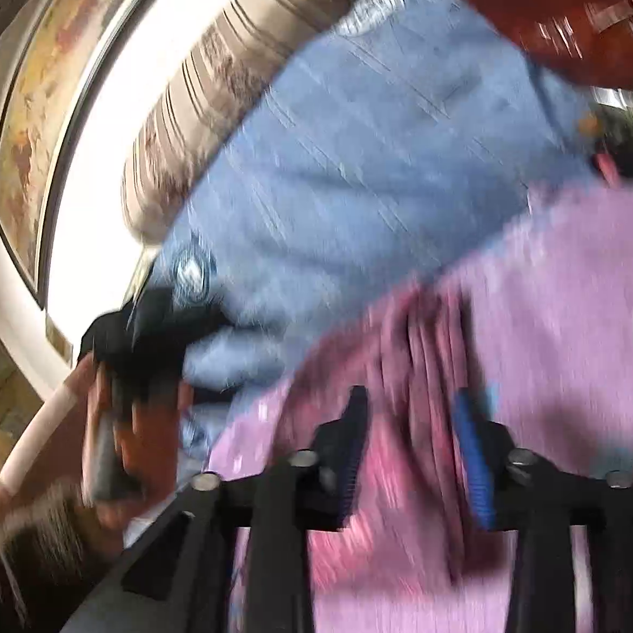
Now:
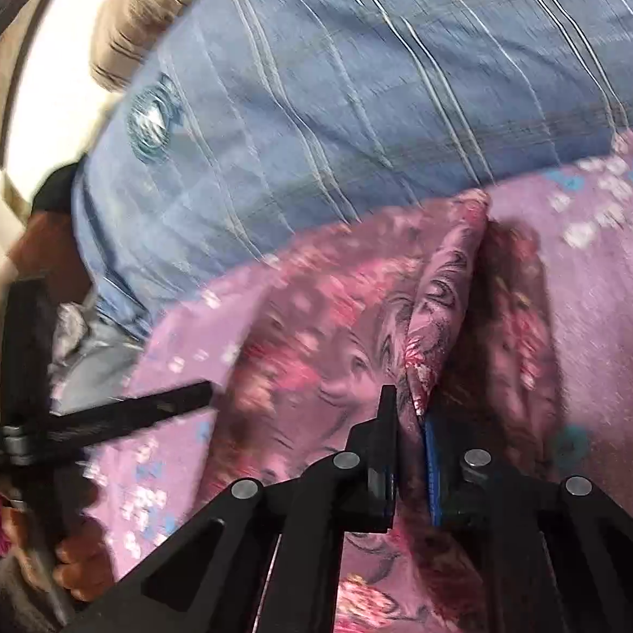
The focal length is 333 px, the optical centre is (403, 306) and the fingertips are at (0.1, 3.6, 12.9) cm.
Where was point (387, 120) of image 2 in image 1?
[363, 249]
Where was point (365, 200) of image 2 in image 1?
[362, 311]
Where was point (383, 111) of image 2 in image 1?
[359, 243]
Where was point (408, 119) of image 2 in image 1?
[377, 244]
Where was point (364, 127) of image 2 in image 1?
[349, 257]
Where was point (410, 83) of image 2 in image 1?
[371, 217]
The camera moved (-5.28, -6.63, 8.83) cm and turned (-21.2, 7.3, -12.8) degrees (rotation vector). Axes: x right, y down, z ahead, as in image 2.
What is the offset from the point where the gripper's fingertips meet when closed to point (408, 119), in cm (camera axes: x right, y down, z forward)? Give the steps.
Match in image 1: (377, 244)
Lens distortion: noticeable, but triangulation still works here
With the camera's turn undone = (377, 244) rotated by (21.2, -7.3, 12.8) degrees = (358, 88)
Shift in x = 358 - 408 = -50 px
Pixels from centre = 358 - 403 = -45 px
Depth = (focal length * move right - pixels from centre * move ahead) / shift = (333 * (-5.28) - (-45) * 8.83) / (-50) = (-1758.24 - (-397.35)) / (-50) = -1360.89 / (-50) = 27.2 cm
Right of the camera ≈ 0.4 cm
Down from the camera ≈ -17.2 cm
Offset = (right, down, depth) - fingertips = (0.4, -17.2, 27.2) - (0.1, 3.6, 12.9) = (0.3, -20.8, 14.3) cm
Is that point where the fingertips would close? no
